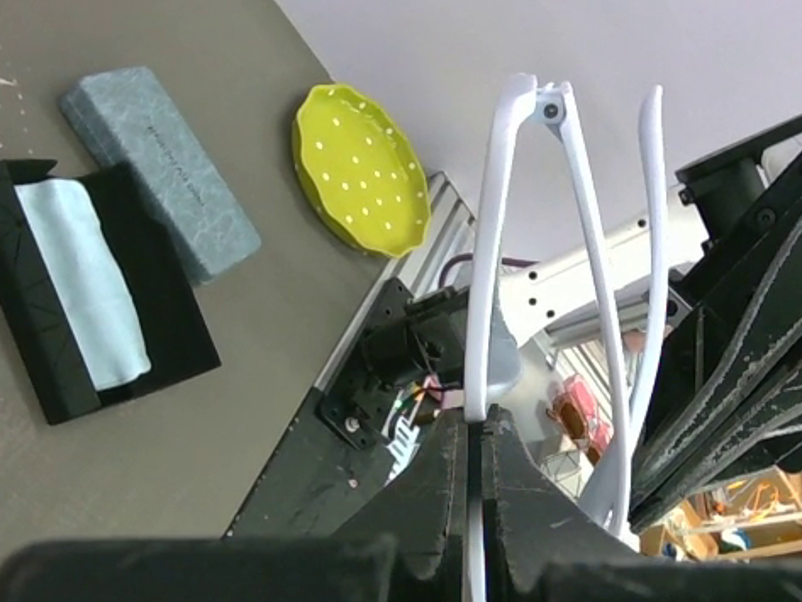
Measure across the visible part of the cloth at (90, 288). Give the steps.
Real size: about 14.2 cm
Endpoints: (47, 181), (128, 381)
Size in the image = sqrt((128 - 47)^2 + (381 - 181)^2) = 216 px
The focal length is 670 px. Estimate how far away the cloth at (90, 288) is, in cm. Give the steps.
Distance from the camera = focal length * real size / size in the image = 670 * 14.2 / 216 = 44.0 cm
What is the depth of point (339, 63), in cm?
75.5
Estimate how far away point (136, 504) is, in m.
0.434
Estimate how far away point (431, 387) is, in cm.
71.7
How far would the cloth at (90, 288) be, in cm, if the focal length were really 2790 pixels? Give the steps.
Distance from the camera = focal length * real size / size in the image = 2790 * 14.2 / 216 = 183.4 cm
